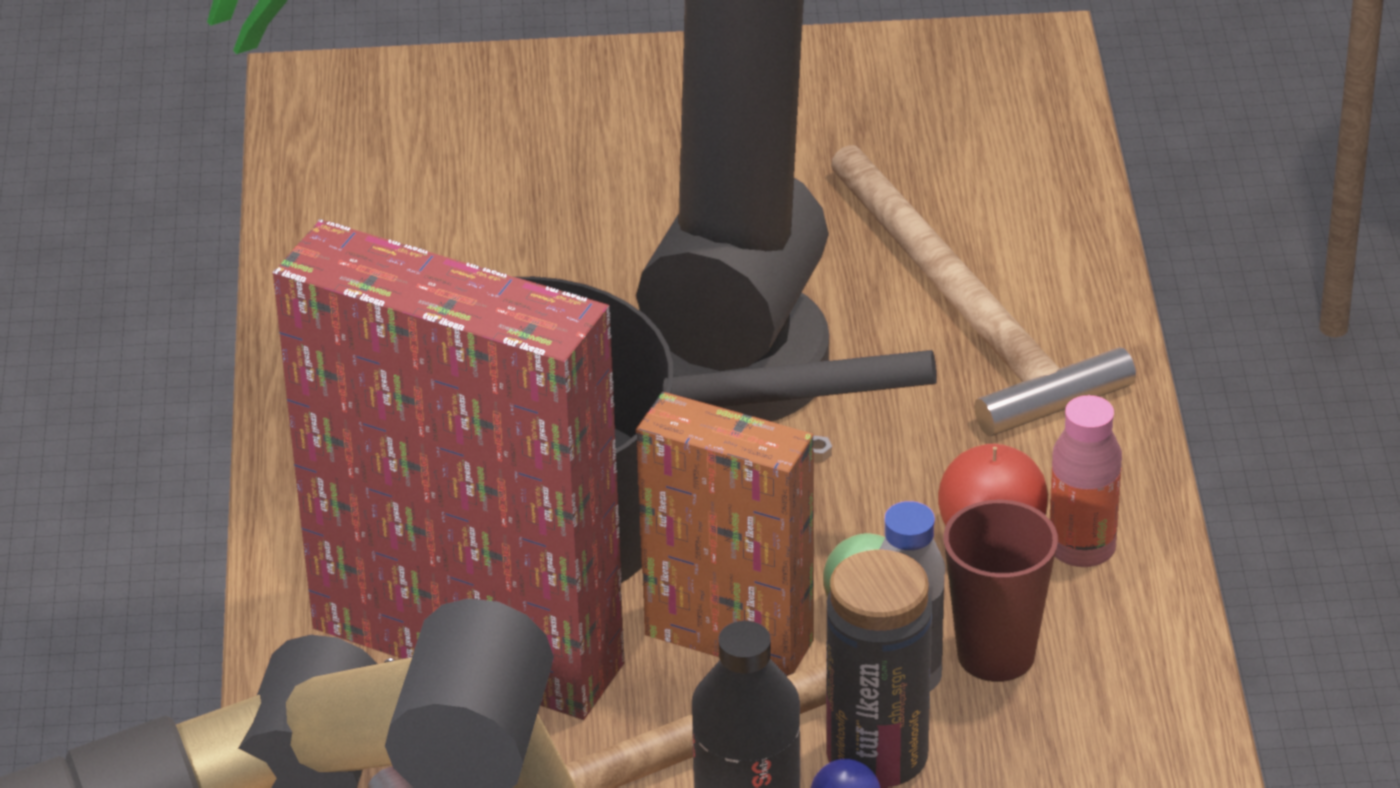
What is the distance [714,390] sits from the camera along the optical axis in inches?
102.54

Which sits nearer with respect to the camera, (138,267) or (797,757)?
(797,757)

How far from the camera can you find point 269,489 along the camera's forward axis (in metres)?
2.71

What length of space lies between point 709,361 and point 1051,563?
325 mm

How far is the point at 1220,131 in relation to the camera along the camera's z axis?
4235mm

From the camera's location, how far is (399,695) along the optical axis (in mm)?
2030

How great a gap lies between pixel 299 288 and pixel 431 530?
181 millimetres

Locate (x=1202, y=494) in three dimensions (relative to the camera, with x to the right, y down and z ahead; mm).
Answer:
(465, 93, 3816)

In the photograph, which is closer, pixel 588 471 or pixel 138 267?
pixel 588 471

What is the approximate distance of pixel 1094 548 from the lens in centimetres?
263.3

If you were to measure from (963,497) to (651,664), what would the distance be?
0.741ft

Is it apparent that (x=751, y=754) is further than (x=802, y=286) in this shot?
No

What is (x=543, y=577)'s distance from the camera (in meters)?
2.48

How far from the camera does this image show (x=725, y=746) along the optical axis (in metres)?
2.38

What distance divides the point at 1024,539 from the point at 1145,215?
162.1 cm

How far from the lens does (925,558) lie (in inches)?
98.15

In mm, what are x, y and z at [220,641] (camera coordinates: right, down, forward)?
(-430, 222, 3694)

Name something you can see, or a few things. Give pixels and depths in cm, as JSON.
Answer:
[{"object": "nut", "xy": [824, 448], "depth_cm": 272.2}]
